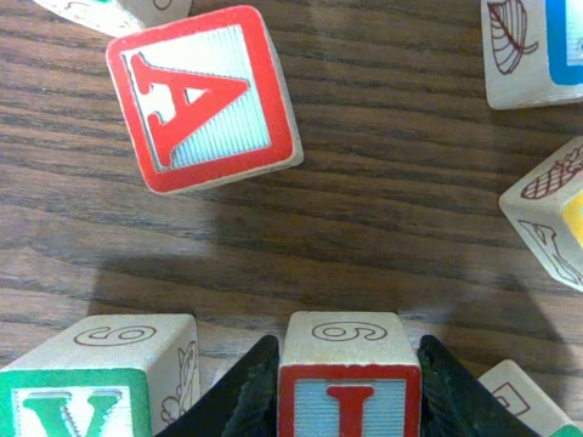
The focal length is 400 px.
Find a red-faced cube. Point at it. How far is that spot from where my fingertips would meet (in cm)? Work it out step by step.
Where the fingertips would meet: pixel (340, 358), depth ≈ 9.5 cm
Red-faced cube: pixel (197, 71), depth ≈ 7.1 cm
Forward = object depth - fingertip depth = 7.1 - 9.5 = -2.4 cm
Right of the fingertips ≈ -2.6 cm
Down from the fingertips ≈ -6.1 cm
Total distance = √(forward² + right² + down²) = √((-2.4)² + (-2.6)² + (-6.1)²) = 7.1 cm
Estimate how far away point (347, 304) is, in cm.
10.9
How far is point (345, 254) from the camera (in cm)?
10.7
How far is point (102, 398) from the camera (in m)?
0.08
